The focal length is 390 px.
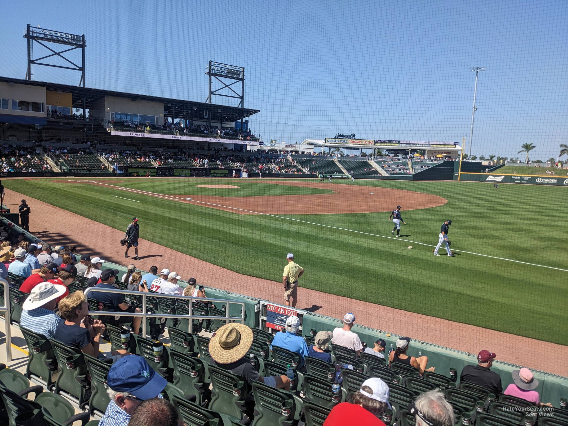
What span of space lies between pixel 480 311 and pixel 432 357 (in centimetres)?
505

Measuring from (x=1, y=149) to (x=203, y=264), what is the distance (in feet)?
127

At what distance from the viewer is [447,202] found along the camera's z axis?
34.2 meters

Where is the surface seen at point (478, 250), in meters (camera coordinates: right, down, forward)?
(8.80, 1.70, 17.52)

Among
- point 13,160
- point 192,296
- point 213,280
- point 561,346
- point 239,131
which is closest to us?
point 192,296

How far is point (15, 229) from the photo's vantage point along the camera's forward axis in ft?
45.2

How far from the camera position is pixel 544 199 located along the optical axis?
123 ft

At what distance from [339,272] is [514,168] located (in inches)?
2163

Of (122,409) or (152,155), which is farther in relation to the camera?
(152,155)

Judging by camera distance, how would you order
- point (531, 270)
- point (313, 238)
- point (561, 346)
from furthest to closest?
point (313, 238) > point (531, 270) > point (561, 346)

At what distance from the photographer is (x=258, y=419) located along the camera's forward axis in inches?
151

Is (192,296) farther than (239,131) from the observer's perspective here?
No

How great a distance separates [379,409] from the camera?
9.29 feet

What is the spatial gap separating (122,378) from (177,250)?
13.3 metres

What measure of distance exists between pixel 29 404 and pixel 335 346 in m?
4.51

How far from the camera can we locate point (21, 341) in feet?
17.1

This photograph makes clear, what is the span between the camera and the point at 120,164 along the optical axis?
4622 centimetres

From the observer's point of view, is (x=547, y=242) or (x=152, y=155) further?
(x=152, y=155)

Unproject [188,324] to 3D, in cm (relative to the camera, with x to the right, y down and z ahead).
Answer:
(-171, 201, 699)

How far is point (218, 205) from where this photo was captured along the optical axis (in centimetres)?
2691

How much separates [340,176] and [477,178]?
825 inches

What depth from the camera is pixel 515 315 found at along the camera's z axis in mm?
10539

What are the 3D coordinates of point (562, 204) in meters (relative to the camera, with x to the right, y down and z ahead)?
(24.92, -0.77, 34.69)
